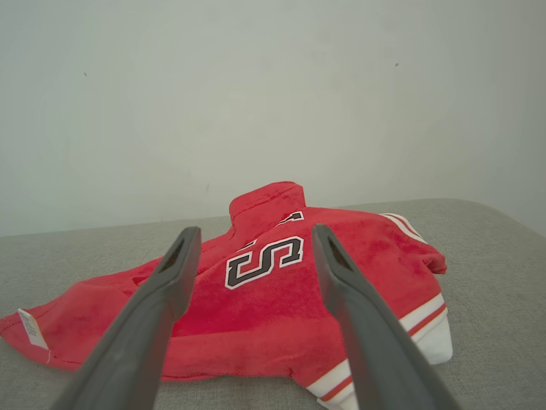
[request] Depth order question: does the point at (380,364) come after the point at (176,165) going away from the camera?
A: Yes B: No
[reply] B: No
[request] Depth order question: does the point at (207,296) come after the point at (346,45) going away from the camera?
A: Yes B: No
[reply] B: No
[request] Depth order question: does the point at (531,169) come after the point at (107,392) going away from the camera?
A: Yes B: No
[reply] A: Yes
[request] Let me know the depth of the point at (242,320).
A: 108mm B: 209mm C: 793mm D: 408mm
[reply] B: 209mm
[request] How far apart are the point at (107,392) and the point at (380,364) in real space, point to point?
A: 58mm B: 159mm C: 96mm
[reply] A: 58mm
[request] Now find how far the point at (242,320) is from the point at (346,45).
A: 718mm B: 503mm
[reply] B: 503mm
